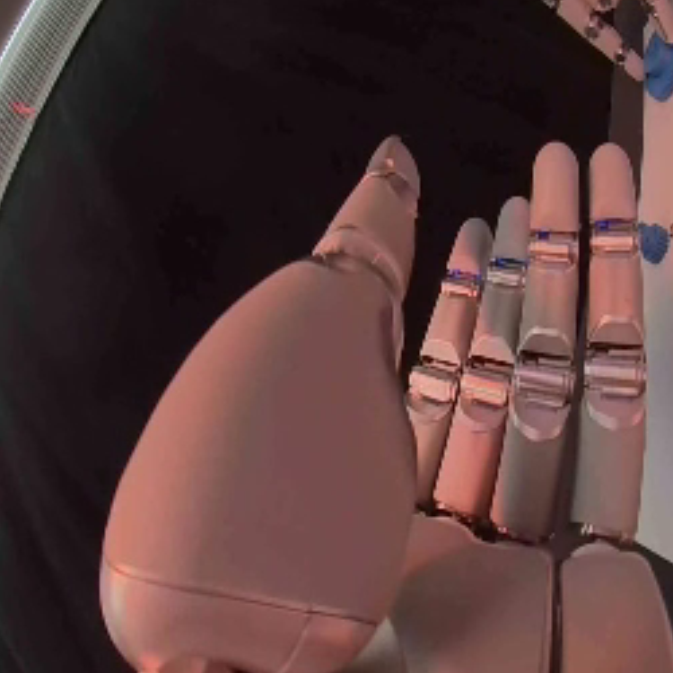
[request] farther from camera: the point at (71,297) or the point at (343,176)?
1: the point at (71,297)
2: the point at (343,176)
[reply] 1
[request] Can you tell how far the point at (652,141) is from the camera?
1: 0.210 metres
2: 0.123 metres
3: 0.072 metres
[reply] 1
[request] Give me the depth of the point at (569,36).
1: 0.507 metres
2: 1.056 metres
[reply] 1
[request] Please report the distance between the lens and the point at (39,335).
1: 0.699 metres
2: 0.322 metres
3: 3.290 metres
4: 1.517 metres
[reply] 1
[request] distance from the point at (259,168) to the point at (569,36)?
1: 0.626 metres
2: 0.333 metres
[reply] 1
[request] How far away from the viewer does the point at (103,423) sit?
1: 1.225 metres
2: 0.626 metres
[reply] 2
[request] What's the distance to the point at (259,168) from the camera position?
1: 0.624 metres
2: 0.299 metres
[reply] 1
